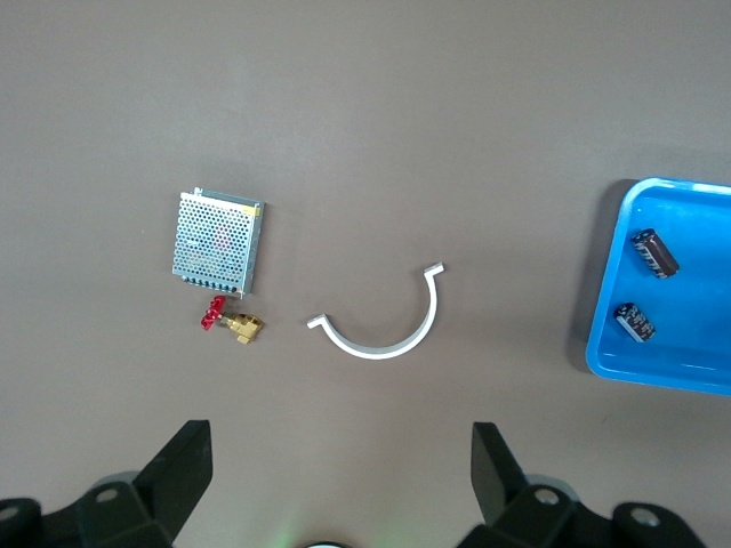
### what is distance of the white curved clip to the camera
Around 61 cm.

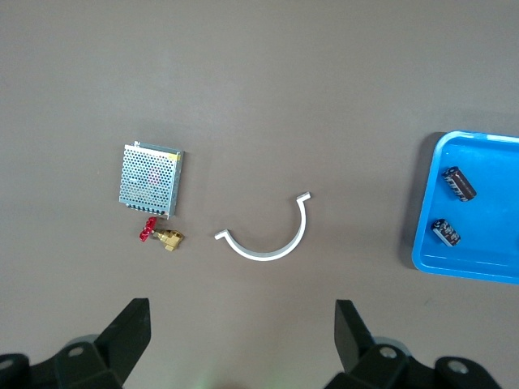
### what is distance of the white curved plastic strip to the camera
Around 61 cm.

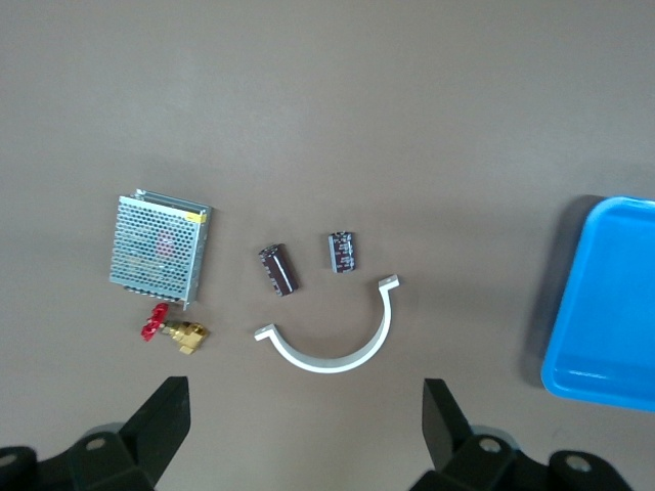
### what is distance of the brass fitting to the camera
Around 52 cm.

